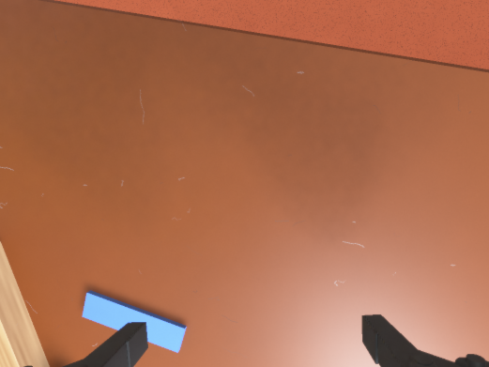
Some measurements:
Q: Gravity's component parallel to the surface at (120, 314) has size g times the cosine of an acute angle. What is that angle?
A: About 90 degrees.
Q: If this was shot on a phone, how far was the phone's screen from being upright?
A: About 78 degrees.
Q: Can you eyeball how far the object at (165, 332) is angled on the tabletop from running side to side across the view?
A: About 17 degrees.
